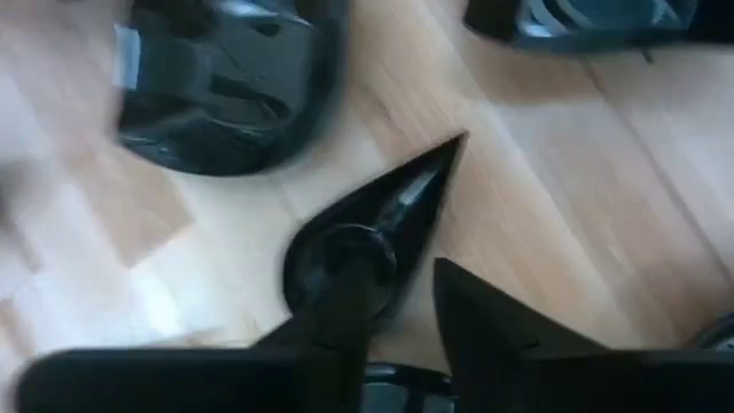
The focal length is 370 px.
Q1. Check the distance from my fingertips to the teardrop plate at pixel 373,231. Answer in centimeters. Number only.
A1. 3.5

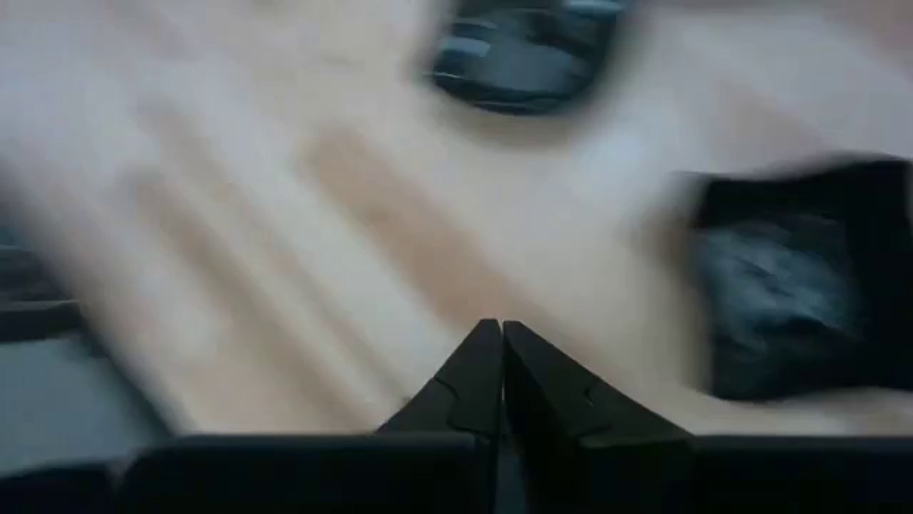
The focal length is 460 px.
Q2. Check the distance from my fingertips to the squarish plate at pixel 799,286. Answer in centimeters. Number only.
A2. 14.2

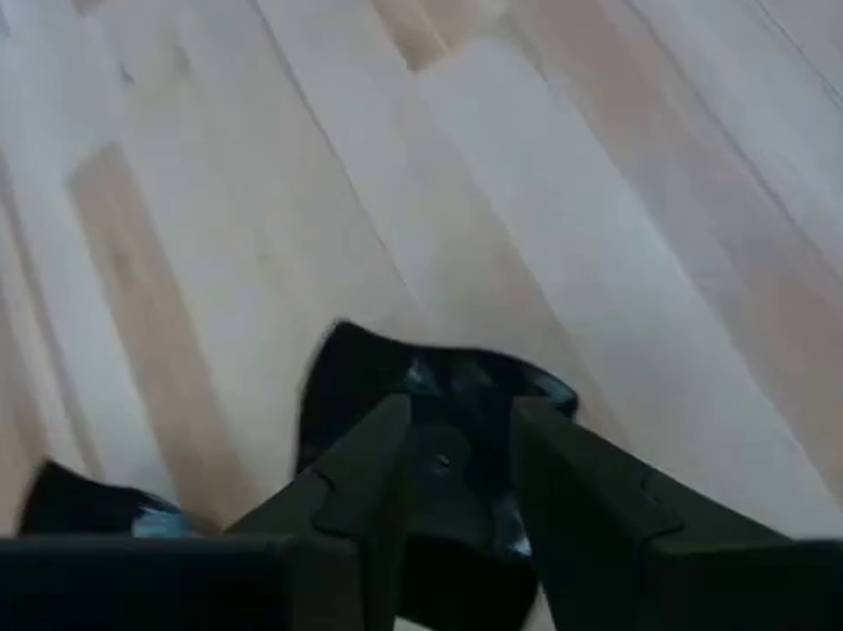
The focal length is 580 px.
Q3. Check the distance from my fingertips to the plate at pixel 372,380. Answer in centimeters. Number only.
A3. 8.5

